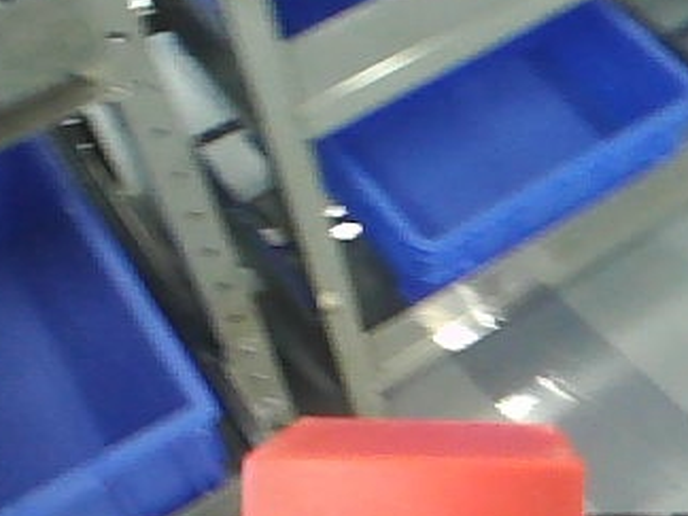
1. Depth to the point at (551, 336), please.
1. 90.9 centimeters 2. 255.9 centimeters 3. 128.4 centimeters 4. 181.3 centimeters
3
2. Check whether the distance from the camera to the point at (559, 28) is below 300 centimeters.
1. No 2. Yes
2
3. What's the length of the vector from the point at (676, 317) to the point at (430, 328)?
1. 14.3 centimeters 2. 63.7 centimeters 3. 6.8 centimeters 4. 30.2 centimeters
4
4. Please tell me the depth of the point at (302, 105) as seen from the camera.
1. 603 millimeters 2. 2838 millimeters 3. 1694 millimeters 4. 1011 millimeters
4
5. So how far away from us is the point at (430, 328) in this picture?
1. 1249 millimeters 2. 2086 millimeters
1
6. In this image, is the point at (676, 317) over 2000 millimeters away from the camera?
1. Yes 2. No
2
